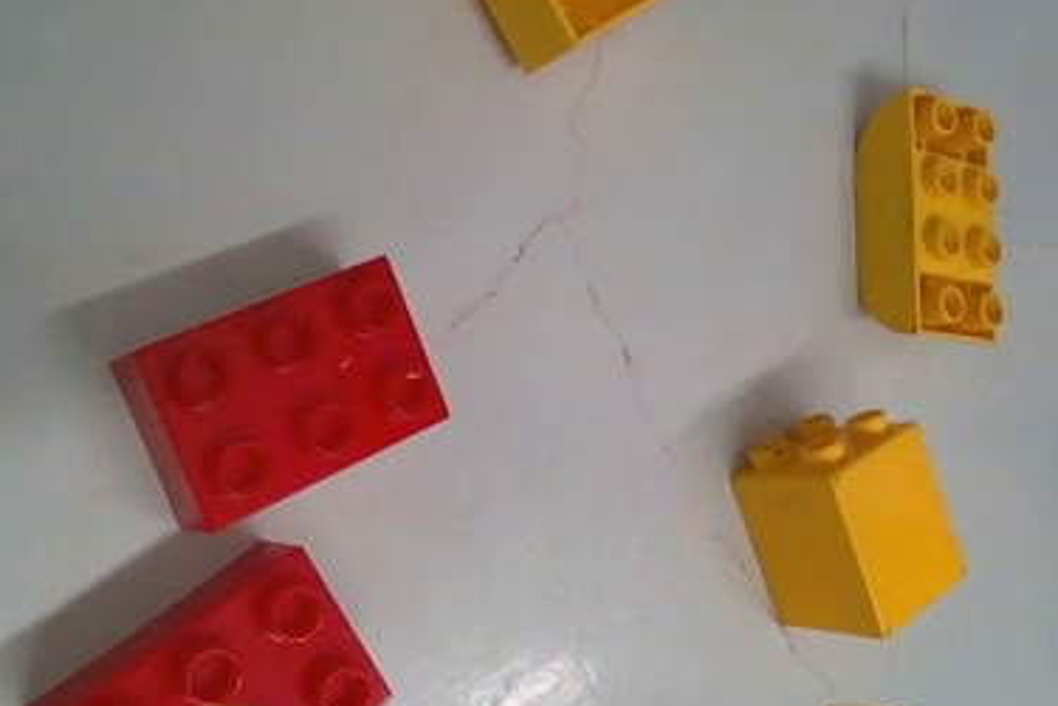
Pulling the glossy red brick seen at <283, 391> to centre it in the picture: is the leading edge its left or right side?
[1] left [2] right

[2] right

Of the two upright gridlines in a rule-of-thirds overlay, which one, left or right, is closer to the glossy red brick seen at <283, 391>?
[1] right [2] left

[2] left

